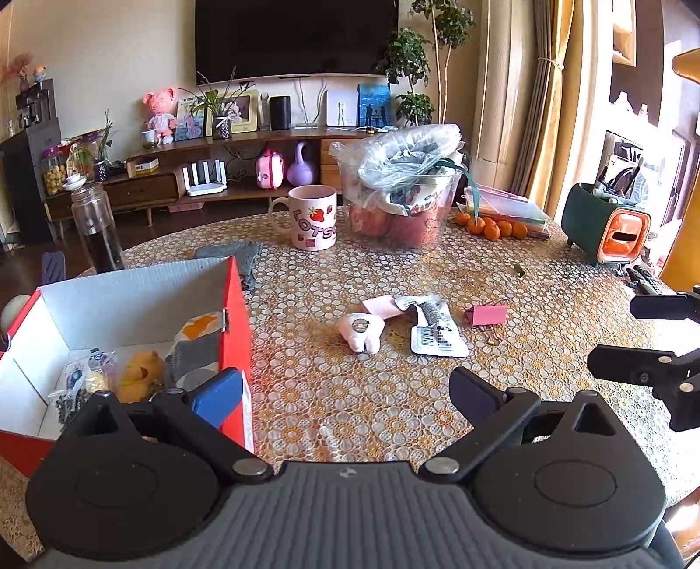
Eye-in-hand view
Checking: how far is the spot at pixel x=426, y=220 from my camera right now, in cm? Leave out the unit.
52.6

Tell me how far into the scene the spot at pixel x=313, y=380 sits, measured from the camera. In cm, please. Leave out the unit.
32.9

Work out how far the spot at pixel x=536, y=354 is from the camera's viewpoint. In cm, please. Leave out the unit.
35.5

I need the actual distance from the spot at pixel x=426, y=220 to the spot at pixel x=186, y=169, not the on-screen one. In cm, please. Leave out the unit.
168.2

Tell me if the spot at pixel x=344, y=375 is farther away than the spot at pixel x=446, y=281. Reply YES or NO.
NO

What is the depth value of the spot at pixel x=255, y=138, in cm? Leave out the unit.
157.8

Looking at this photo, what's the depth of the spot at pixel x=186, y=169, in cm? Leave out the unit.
167.3

